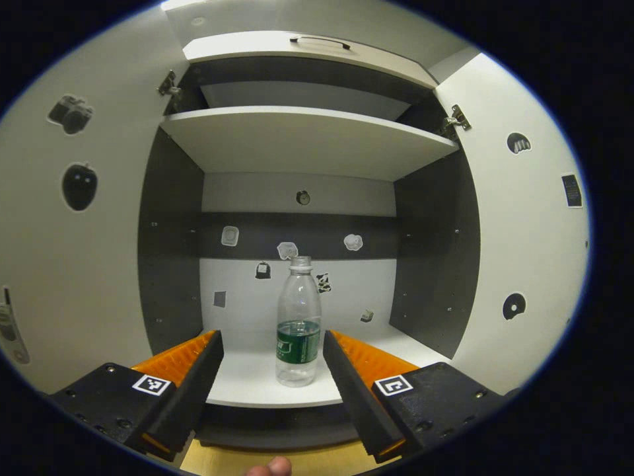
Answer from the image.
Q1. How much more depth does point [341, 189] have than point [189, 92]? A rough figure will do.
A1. 275 mm

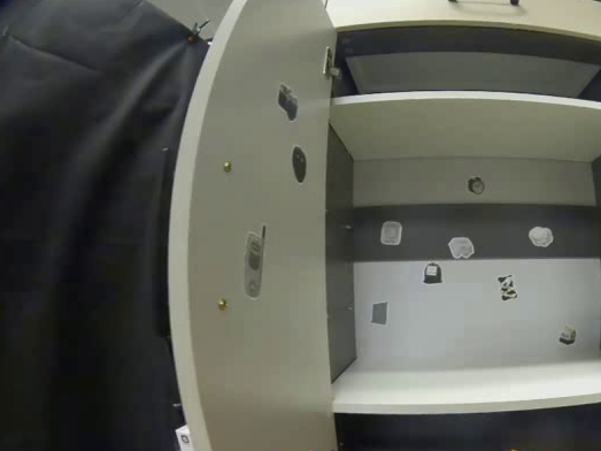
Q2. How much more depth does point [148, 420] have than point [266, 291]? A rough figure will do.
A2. 395 mm

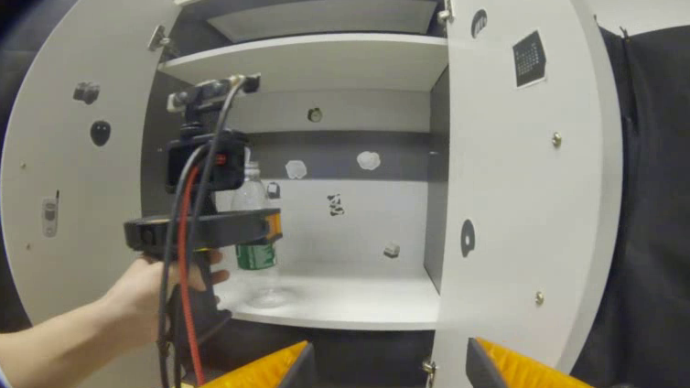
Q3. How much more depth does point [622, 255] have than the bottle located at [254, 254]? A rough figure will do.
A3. 216 mm

